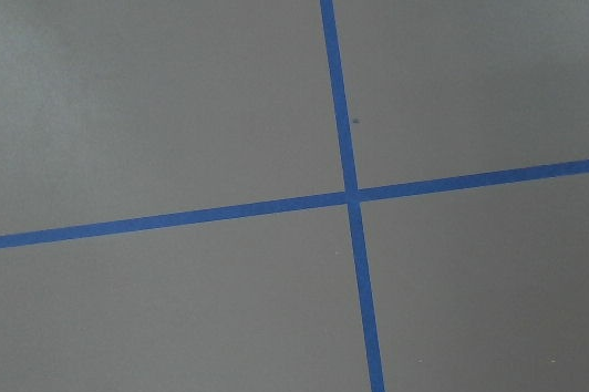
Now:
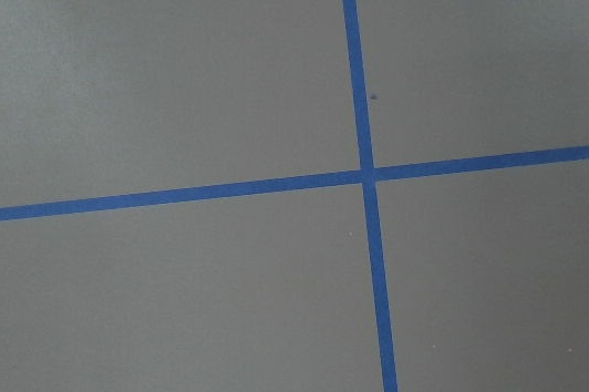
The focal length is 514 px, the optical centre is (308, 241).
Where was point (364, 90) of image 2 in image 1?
[347, 114]
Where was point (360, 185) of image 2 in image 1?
[345, 206]
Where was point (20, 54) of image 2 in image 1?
[15, 88]
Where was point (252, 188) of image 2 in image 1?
[241, 212]
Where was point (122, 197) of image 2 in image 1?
[115, 223]
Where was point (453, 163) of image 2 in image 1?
[434, 182]
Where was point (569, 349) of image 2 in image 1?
[552, 360]
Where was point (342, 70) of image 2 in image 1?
[325, 96]
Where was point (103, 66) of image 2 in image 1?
[95, 98]
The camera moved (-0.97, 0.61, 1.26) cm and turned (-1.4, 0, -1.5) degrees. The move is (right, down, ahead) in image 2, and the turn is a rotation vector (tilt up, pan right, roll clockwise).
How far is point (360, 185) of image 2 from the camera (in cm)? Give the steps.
Same point in image 1: (345, 206)
Lens distortion: small
With the camera's turn undone = (345, 206) rotated by (1.4, 0, 1.5) degrees = (346, 194)
Parallax in x = 346 − 360 = -14 px
Pixels from centre = 346 − 308 = 38 px
Depth = (focal length × move right − pixels from centre × move ahead) / parallax = (514 × (-0.97) − 38 × 1.26) / (-14) = (-498.58 − 47.88) / (-14) = -546.46 / (-14) = 39.0 cm
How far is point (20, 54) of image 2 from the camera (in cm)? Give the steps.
Same point in image 1: (15, 88)
Lens distortion: small
With the camera's turn undone = (15, 88) rotated by (1.4, 0, 1.5) degrees = (17, 67)
Parallax in y = 67 − 54 = 13 px
Pixels from centre = 67 − 241 = -174 px
Depth = (focal length × move down − pixels from centre × move ahead) / parallax = (514 × 0.61 − (-174) × 1.26) / 13 = (313.54 − (-219.24)) / 13 = 532.78 / 13 = 41.0 cm
